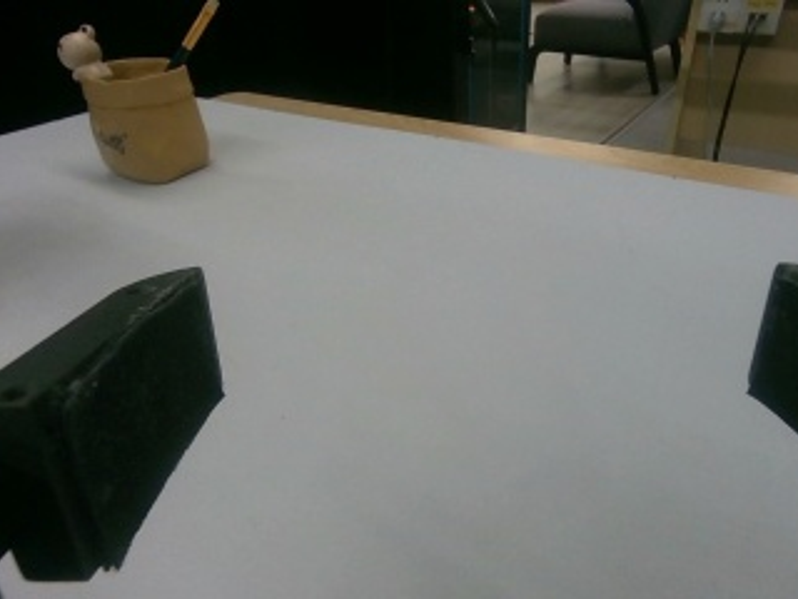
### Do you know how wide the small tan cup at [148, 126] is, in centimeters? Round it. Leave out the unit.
7

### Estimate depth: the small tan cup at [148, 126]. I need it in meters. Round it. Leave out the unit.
0.39

